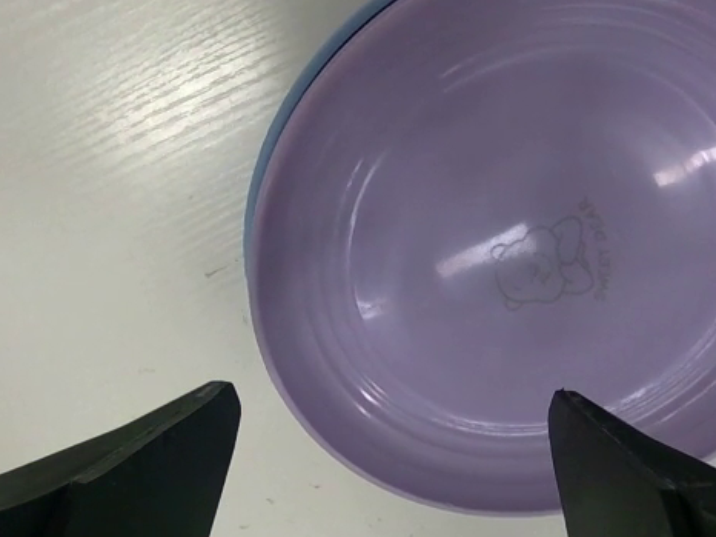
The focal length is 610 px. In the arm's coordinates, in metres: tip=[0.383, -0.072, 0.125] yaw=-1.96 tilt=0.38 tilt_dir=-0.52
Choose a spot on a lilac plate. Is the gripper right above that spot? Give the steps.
Lilac plate: pixel (595, 176)
Where the gripper would land: (386, 283)
Offset right in the picture ~ 0.070 m
Offset up in the picture ~ 0.036 m
Picture right, in the arm's axes = (cos(yaw), sin(yaw)) = (cos(-1.96), sin(-1.96)) = (-0.379, -0.925)
Picture up, in the arm's axes = (-sin(yaw), cos(yaw)) = (0.925, -0.379)
Move = offset right * picture right + offset up * picture up = 0.070 * (-0.379, -0.925) + 0.036 * (0.925, -0.379) = (0.007, -0.078) m
Goal = tip + move = (0.383, -0.072) + (0.007, -0.078) = (0.390, -0.150) m
Distance to move = sqrt(0.007**2 + (-0.078)**2) = 0.078 m
Lined up (within 0.02 m)? 0.078 >= 0.02, so no
